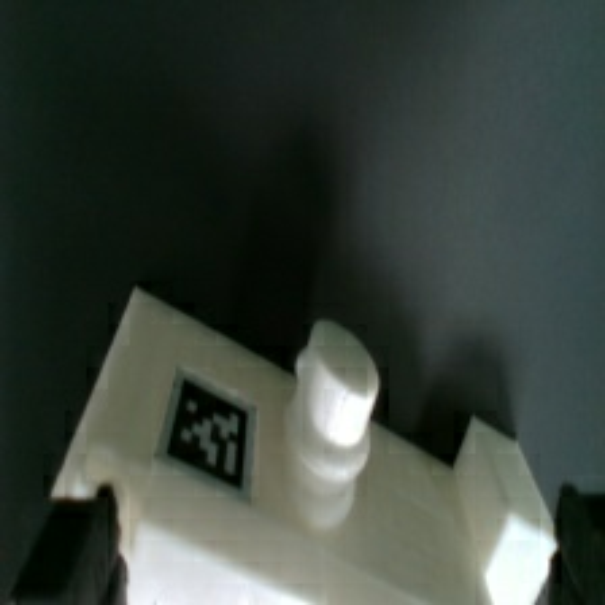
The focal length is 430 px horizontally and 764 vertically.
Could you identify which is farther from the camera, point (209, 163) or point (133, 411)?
point (209, 163)

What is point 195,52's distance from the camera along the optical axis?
123 millimetres

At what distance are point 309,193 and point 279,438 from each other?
0.144ft

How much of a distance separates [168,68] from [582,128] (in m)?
0.126

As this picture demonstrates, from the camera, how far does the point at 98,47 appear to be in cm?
12.1

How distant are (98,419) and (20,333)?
0.191 feet

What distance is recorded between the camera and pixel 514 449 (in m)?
0.158

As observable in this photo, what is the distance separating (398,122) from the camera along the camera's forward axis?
0.130m

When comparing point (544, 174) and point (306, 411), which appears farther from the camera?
point (544, 174)

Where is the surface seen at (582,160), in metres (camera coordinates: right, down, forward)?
(0.088, -0.025, 0.136)

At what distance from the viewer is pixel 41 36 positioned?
0.120 metres

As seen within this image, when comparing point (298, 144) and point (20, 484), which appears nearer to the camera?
point (298, 144)

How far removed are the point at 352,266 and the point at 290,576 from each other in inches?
2.43

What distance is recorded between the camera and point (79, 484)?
9.8cm

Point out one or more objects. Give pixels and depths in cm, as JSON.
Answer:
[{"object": "round peg", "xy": [336, 406], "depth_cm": 10.9}, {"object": "square tag", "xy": [212, 428], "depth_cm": 11.8}]

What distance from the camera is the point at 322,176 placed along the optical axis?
133 millimetres

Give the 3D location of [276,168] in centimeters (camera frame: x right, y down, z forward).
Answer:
(-0.9, -2.3, 13.2)

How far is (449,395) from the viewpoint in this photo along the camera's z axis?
156 millimetres
